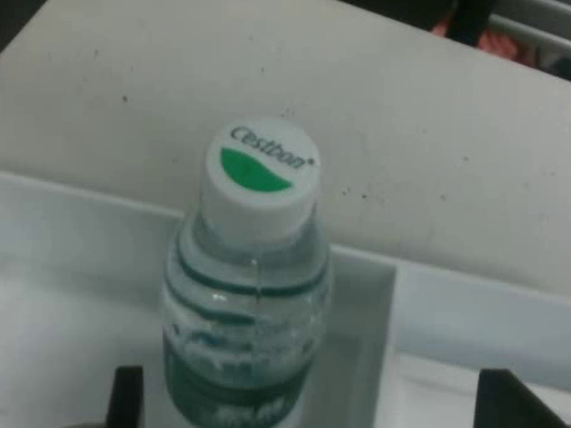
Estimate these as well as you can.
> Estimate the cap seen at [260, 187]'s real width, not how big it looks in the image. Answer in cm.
3.5
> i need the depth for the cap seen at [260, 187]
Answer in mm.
226
